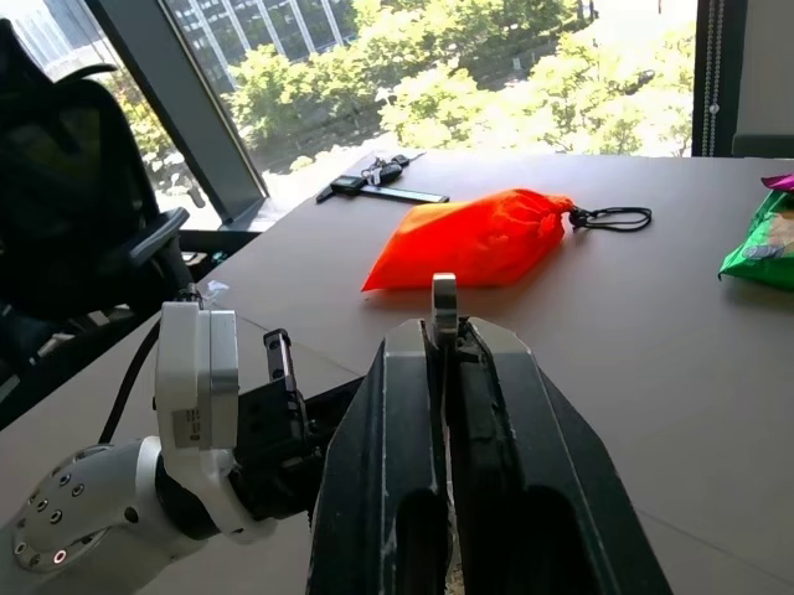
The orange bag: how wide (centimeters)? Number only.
7.9

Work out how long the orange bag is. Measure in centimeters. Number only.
18.3

